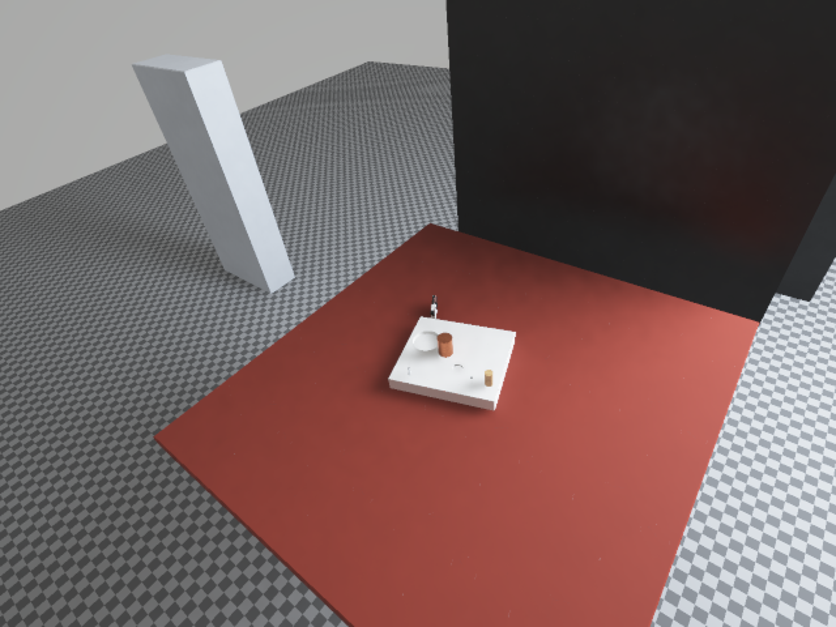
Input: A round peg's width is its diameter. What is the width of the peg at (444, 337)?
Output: Around 1.0 inches
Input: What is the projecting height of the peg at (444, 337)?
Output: Around 1.4 inches
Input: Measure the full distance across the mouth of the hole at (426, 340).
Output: Around 2.0 inches
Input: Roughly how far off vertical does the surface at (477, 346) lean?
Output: Around 90 deg
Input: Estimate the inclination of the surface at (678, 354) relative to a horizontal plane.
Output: Around 0 deg
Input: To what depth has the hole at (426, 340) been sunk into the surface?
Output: Around 0.3 inches
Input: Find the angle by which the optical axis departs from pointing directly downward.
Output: Around 49 deg
